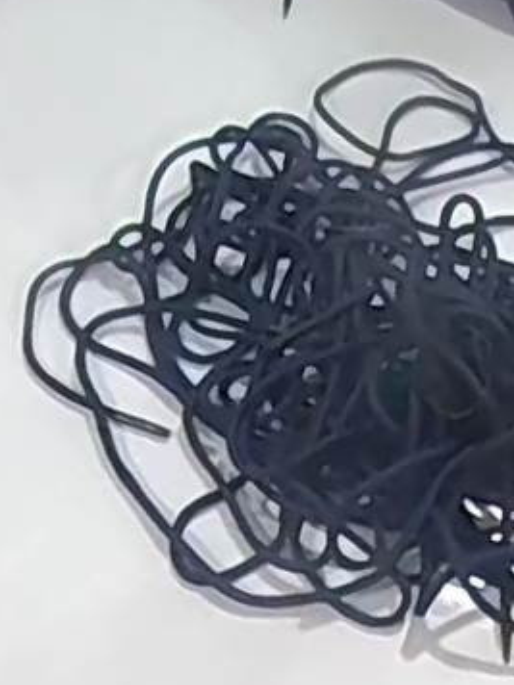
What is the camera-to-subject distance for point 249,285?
0.577 metres

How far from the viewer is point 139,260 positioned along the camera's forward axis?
22.96 inches

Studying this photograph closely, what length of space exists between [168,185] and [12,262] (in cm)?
9.0

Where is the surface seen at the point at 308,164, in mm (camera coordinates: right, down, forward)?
(28, -93, 618)

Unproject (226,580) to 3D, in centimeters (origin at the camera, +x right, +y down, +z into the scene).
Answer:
(-1.3, 10.0, 48.9)

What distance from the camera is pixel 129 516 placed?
506 mm

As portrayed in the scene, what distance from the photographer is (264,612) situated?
48.3 centimetres

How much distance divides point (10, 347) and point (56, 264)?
0.161ft

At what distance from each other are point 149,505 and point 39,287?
0.133 metres

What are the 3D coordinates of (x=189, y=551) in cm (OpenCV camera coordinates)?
(-2.8, 8.9, 49.7)

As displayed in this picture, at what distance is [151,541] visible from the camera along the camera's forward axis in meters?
0.499

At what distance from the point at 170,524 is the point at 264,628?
6.1cm

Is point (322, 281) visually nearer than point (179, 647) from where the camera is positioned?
No

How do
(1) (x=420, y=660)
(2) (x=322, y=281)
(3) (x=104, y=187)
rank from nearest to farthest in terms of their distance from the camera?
(1) (x=420, y=660), (2) (x=322, y=281), (3) (x=104, y=187)

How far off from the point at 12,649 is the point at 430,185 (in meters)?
0.313

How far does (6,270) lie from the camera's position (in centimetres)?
59.4

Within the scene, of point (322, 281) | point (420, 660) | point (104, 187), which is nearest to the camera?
point (420, 660)

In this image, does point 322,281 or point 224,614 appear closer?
point 224,614

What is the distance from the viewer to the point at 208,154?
2.012 ft

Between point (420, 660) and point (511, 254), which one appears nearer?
point (420, 660)

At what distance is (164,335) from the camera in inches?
22.36

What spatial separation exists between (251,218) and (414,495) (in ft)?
0.591

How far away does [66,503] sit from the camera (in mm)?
514
